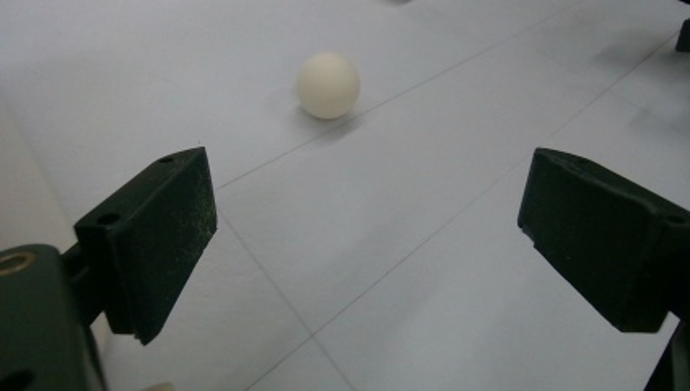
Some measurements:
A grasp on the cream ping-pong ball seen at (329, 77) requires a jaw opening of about 3.6 centimetres.
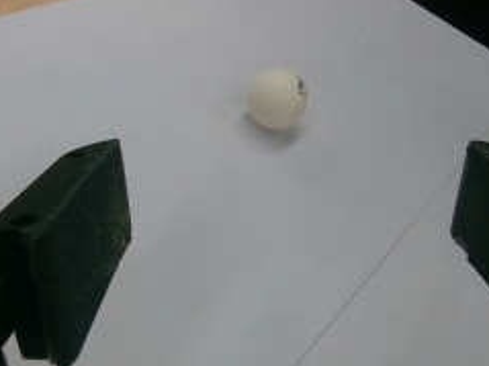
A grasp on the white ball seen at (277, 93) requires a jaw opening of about 3.6 centimetres.
